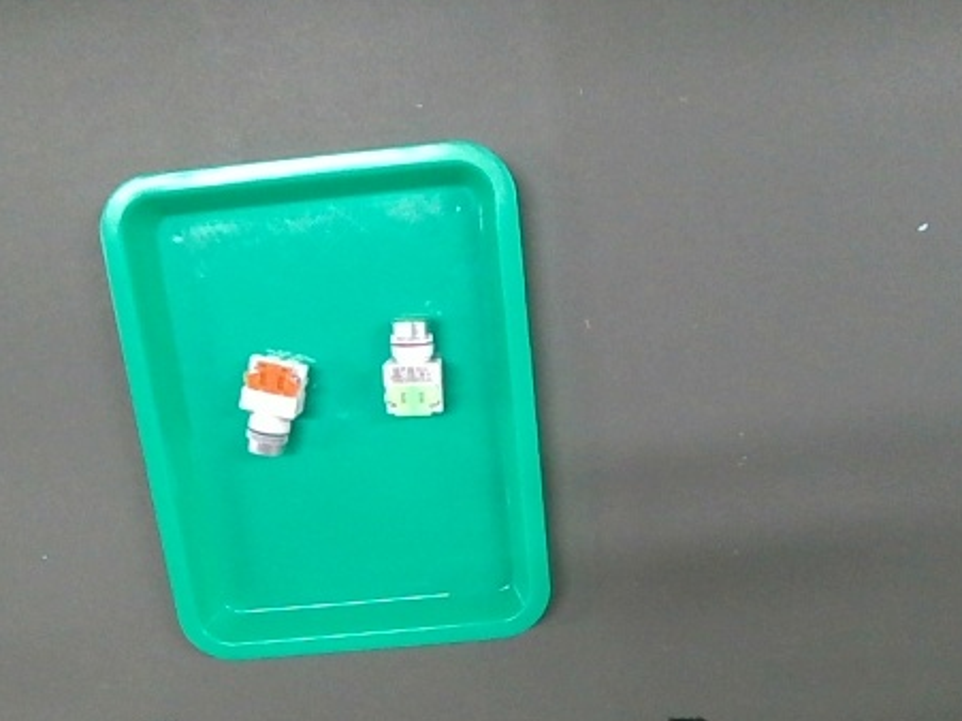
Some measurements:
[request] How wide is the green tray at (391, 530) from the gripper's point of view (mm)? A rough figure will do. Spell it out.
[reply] two hundred sixty-three millimetres
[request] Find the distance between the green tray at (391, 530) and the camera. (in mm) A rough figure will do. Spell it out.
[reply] five hundred ninety-three millimetres
